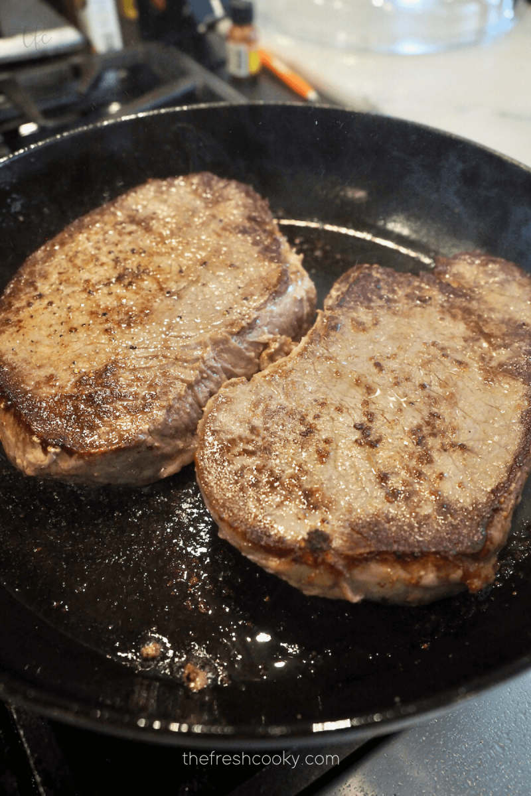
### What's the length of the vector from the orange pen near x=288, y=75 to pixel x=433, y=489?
Around 64.5 centimetres.

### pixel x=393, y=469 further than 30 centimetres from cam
Yes.

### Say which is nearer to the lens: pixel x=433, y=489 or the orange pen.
Pixel x=433, y=489.

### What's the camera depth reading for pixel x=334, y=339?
Around 52.9 centimetres.

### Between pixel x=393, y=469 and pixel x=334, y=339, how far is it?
Around 11.4 centimetres.

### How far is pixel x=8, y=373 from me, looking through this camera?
Around 51.4 centimetres.

